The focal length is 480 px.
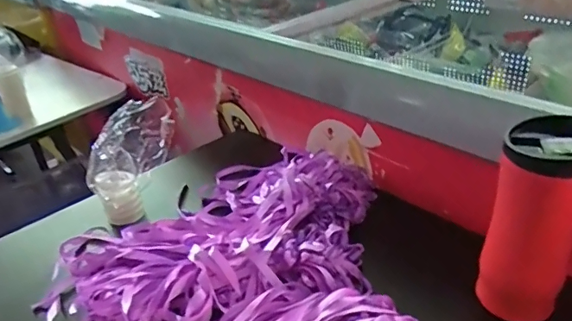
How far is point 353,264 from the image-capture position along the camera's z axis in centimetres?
53.7

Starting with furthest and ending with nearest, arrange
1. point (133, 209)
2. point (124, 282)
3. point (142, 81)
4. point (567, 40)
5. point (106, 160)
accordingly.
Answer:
point (142, 81), point (567, 40), point (133, 209), point (106, 160), point (124, 282)

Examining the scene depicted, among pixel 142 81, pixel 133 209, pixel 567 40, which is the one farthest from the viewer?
pixel 142 81

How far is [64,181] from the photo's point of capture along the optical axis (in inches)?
85.79

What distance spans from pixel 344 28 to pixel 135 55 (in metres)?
0.53

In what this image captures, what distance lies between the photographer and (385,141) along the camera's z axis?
2.143 ft

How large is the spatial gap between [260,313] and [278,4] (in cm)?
153.3

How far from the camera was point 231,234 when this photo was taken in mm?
558

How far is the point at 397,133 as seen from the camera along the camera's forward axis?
647 mm

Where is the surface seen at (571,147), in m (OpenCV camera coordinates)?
(0.236, -0.010, 0.400)

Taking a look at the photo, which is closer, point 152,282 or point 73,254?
point 152,282

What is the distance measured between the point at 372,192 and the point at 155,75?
0.66 meters

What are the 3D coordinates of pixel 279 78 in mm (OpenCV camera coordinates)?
(-21, -262, 1550)

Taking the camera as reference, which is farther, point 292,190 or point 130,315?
point 292,190

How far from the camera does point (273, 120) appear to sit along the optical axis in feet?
2.77

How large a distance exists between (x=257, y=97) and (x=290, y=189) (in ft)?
0.93

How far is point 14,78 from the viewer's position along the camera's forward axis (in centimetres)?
102.2

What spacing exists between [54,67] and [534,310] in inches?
59.26

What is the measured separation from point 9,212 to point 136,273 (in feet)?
2.35

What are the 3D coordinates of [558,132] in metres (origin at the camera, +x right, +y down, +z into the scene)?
(0.236, -0.024, 0.418)

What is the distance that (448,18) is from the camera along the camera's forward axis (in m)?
1.29

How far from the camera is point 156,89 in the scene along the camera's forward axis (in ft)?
3.77

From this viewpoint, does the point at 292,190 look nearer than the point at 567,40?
Yes
